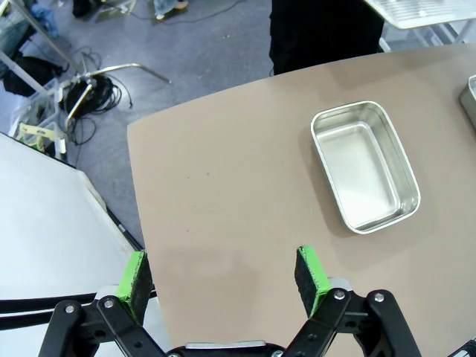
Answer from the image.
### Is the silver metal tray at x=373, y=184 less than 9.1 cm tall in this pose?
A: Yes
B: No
A

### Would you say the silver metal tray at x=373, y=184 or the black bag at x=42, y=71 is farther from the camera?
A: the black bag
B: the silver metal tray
A

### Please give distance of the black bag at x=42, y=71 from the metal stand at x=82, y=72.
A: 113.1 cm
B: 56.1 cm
B

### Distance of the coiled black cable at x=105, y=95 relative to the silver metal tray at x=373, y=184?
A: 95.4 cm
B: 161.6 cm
B

